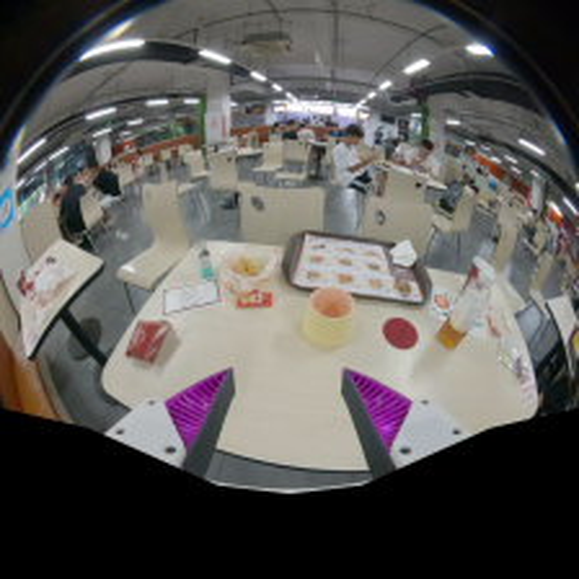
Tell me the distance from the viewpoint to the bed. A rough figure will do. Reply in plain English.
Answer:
No bed in view, so I can't say.
What's the distance from my viewpoint to the spot at 306,438? A rough figure will do. Reply in plain English.
Answer:
Its depth is about 307 millimeters.
Find a red packet. Give the pixel, then the depth in millimeters.
Answer:
148,339, 399 millimeters
Checking: how far is the amber bottle from my camera right now? A rough figure will do. Reply in plain English.
Answer:
The depth is 400 millimeters.
